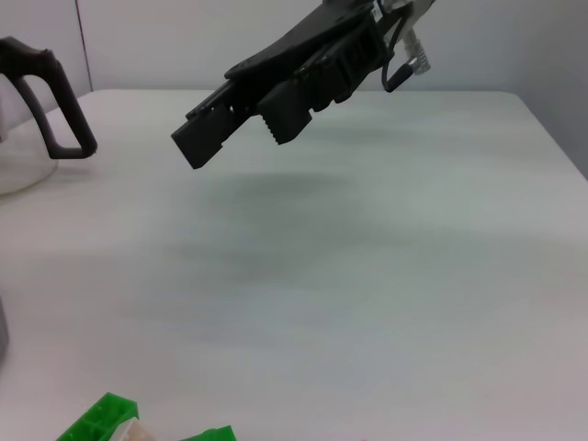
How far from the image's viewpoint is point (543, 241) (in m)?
0.376

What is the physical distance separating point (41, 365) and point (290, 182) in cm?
25.9

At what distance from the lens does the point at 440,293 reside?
0.320 meters

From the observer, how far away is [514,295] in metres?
0.318

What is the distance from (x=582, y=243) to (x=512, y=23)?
1.524 ft

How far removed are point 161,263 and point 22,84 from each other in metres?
0.222

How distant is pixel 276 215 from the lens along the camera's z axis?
420 mm

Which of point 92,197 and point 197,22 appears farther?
point 197,22

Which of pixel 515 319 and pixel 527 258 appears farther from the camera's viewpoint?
pixel 527 258

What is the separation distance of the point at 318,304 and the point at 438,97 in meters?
0.491

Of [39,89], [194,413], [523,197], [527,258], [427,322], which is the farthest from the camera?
[39,89]

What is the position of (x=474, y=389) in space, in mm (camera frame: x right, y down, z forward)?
(83, 74, 252)

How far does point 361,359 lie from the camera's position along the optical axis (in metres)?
0.271

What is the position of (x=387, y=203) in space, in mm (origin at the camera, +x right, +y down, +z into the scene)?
(77, -16, 433)

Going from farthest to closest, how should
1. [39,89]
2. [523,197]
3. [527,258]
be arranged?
[39,89] → [523,197] → [527,258]

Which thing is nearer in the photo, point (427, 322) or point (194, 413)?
point (194, 413)

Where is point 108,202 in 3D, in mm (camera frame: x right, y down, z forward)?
(-144, -17, 452)

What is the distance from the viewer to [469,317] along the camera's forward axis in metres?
0.300

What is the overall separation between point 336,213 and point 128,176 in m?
0.201

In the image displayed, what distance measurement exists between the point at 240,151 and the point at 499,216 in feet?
0.850

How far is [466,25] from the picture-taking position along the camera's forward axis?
2.433ft

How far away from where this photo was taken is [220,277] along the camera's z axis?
343 millimetres

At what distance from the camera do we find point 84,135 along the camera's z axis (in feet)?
1.575
